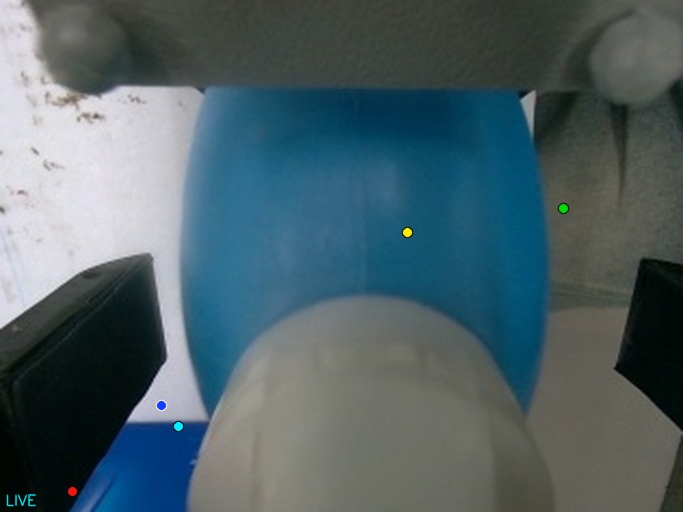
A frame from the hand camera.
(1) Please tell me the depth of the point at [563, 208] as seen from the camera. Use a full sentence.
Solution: The camera's distance to the point at [563, 208] comes out to 36.5 centimeters.
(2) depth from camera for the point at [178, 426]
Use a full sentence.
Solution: From where the picture was taken, the point at [178, 426] is about 30.4 centimeters away.
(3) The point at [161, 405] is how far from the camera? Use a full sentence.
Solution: The distance from the camera to the point at [161, 405] is 30.3 centimeters.
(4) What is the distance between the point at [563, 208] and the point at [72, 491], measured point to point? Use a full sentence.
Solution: Between the point at [563, 208] and the point at [72, 491], the distance is 37.1 centimeters.
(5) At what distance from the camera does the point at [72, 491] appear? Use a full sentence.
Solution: Along the camera's viewing axis, the point at [72, 491] is 7.0 centimeters out.
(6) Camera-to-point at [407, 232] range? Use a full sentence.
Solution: The distance from the camera to the point at [407, 232] is 10.2 centimeters.
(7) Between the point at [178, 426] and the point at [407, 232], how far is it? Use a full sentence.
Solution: The 3D distance between the point at [407, 232] and the point at [178, 426] comes to 26.2 centimeters.
